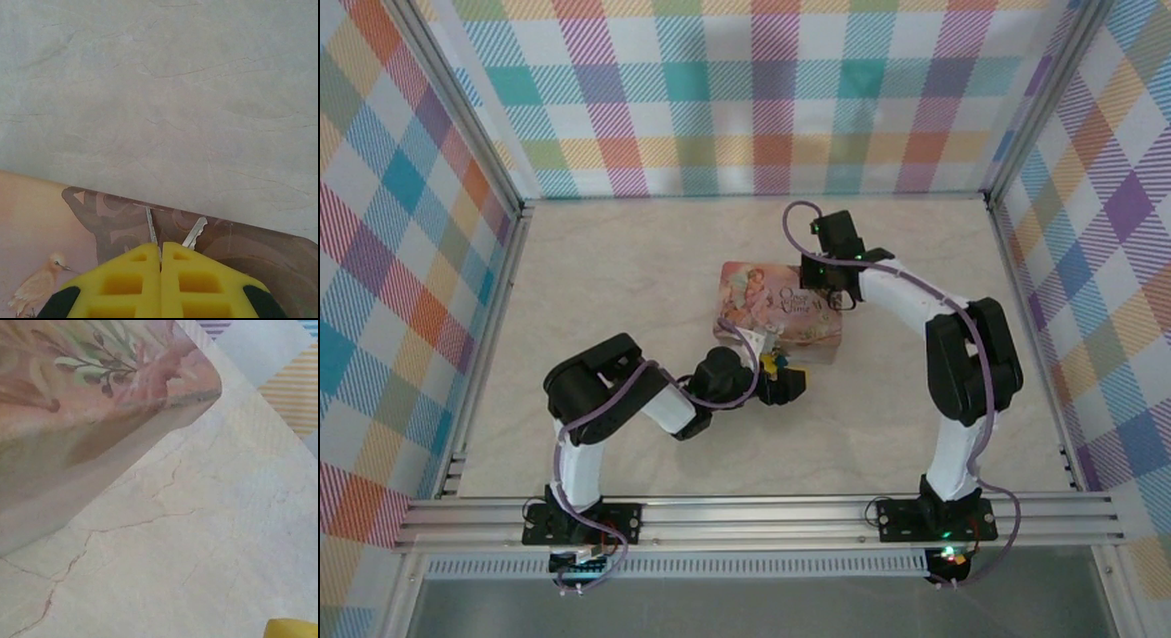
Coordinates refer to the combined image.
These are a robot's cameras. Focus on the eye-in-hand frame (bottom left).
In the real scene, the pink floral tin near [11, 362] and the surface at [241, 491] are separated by 27.7 cm, point to point.
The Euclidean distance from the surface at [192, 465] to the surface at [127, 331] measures 19.3 cm.
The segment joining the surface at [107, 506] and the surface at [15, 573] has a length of 6.9 cm.
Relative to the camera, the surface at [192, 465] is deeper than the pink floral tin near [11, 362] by 23.0 cm.
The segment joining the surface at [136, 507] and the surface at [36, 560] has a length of 7.7 cm.
